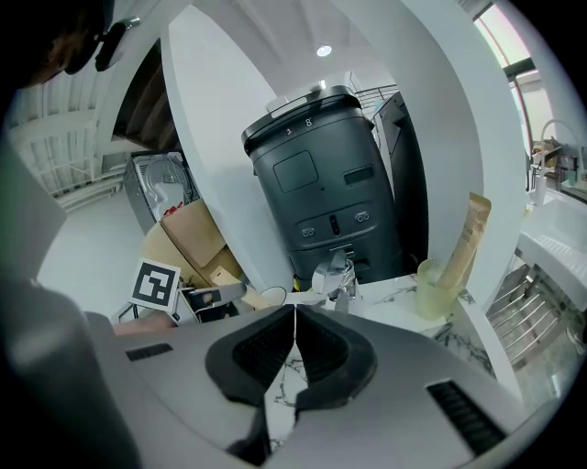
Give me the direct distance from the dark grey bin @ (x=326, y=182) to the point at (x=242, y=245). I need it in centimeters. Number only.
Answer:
45.8
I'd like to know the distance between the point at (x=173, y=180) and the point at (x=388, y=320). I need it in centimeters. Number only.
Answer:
174.1
